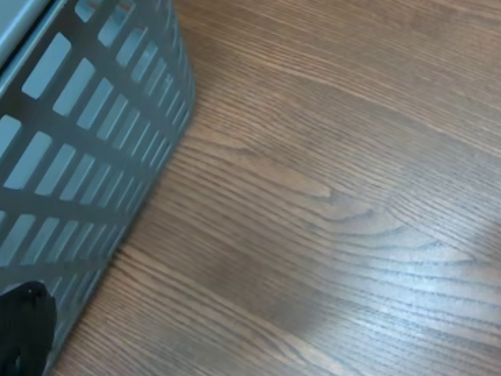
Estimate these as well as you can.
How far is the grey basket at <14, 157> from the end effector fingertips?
Something like 12.7cm.
